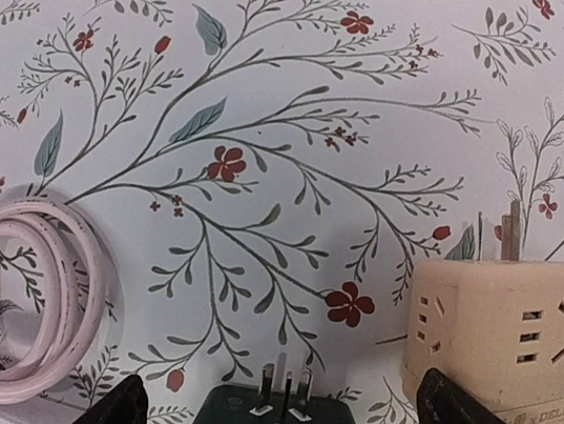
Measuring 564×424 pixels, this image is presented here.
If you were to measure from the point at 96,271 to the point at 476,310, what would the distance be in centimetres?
13.5

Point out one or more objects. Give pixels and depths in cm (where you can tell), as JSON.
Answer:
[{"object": "beige cube socket", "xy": [502, 328], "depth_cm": 8.3}, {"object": "pink cable coil", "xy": [14, 297]}]

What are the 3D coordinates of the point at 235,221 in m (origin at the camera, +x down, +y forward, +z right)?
(0.004, 0.143, -0.018)

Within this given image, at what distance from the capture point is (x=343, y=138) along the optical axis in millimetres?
145

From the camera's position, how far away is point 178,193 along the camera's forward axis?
0.473ft

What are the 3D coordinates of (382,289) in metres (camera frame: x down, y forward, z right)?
(0.031, 0.139, 0.041)

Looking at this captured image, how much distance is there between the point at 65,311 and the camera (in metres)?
0.122

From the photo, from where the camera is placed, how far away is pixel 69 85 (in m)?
0.150

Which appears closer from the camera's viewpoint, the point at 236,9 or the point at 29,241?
the point at 29,241

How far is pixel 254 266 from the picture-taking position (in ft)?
0.462

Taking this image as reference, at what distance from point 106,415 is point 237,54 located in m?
0.145

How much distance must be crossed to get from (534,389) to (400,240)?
79 millimetres

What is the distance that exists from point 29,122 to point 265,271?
0.463ft

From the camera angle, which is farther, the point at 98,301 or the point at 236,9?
the point at 236,9

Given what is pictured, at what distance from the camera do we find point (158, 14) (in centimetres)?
15.3

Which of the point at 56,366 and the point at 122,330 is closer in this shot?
the point at 56,366

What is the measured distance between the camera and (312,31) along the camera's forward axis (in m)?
0.150

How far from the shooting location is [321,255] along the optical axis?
0.462 ft
